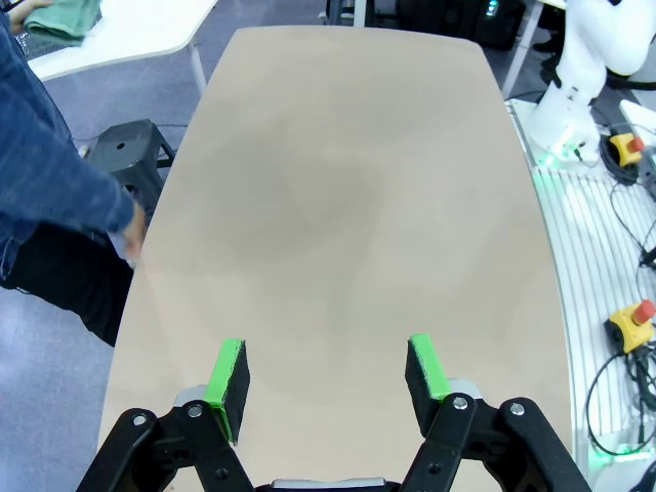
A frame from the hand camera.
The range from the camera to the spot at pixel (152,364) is 41 centimetres.
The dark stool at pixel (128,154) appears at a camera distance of 122 centimetres.
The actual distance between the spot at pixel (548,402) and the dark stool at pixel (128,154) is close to 143 centimetres.
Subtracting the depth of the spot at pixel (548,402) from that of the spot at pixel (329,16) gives 184 centimetres.
